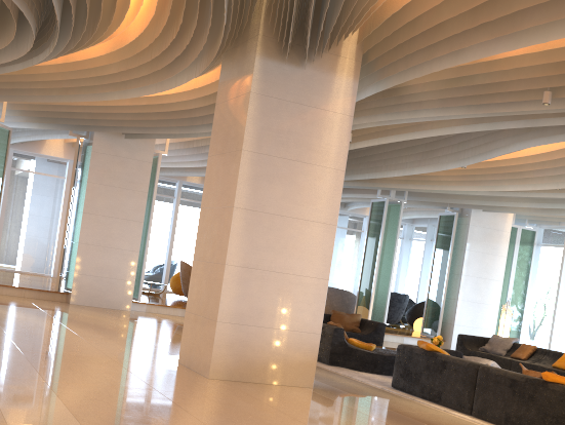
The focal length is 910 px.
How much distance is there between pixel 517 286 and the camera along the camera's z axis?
23.4 metres

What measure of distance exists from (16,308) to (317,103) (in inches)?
306

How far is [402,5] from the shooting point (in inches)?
347

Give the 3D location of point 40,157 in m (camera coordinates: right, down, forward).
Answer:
(-6.70, -1.49, 26.07)

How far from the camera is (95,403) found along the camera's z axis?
723 centimetres

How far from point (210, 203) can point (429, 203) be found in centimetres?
1306

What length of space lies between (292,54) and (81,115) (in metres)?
9.17

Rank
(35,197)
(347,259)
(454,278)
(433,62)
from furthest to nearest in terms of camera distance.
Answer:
(347,259)
(35,197)
(454,278)
(433,62)

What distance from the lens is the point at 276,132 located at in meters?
10.1

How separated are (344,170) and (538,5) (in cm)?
339

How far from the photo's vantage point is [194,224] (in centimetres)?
2765

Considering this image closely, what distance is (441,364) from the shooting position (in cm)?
1029

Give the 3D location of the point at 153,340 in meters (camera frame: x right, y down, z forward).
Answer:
(-1.89, 1.87, 13.38)

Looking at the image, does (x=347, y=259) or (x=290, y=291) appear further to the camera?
(x=347, y=259)

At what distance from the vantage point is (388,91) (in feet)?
39.9

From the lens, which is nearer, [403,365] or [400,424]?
[400,424]

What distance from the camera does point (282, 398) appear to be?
9028 mm

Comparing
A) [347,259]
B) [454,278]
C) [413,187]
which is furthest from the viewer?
[347,259]

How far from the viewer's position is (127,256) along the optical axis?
19165 mm

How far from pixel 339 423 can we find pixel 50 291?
12.1 metres

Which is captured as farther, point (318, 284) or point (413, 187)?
point (413, 187)

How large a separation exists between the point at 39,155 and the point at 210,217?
16.5m

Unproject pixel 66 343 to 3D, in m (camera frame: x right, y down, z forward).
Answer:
(-2.66, 1.62, 11.32)
